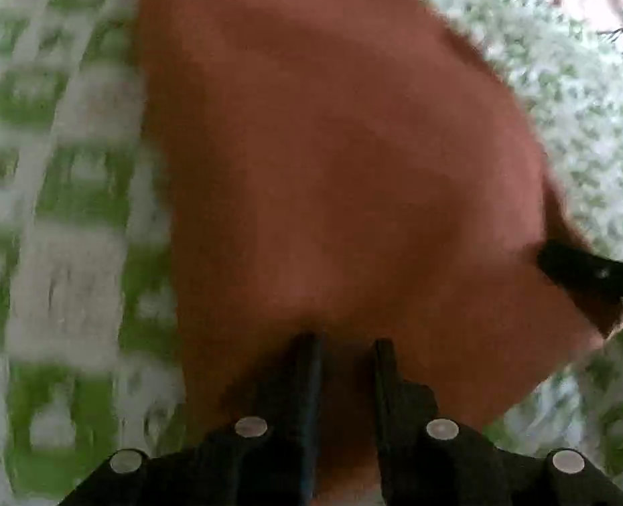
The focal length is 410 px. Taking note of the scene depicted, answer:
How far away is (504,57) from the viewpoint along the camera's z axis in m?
0.364

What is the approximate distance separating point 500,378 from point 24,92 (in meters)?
0.246

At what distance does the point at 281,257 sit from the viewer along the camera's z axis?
0.122 metres

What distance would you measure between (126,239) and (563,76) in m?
0.484

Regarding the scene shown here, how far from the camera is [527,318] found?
0.166m

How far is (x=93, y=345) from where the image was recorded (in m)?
0.119

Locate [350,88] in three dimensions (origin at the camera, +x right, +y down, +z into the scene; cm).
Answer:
(1.6, -7.1, 16.8)

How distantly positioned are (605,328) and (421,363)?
152mm

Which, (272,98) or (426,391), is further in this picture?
(272,98)

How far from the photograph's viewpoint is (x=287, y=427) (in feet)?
0.260

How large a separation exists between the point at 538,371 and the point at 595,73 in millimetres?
494

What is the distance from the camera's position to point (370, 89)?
17.3 centimetres

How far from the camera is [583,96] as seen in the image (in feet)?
1.281

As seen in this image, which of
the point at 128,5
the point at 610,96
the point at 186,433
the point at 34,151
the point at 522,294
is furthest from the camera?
the point at 610,96

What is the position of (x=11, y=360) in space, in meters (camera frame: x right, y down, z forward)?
(-0.097, 0.035, 0.104)

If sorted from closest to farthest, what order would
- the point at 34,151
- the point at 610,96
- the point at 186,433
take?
the point at 186,433, the point at 34,151, the point at 610,96

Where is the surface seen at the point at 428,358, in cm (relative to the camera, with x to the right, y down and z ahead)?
(4.0, 3.6, 13.5)

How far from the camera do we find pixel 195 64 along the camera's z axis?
142mm

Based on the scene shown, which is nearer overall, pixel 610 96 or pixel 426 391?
pixel 426 391

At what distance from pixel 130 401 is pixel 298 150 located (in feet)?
0.331

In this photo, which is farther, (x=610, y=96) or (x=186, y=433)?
(x=610, y=96)

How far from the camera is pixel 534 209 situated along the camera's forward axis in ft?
0.662
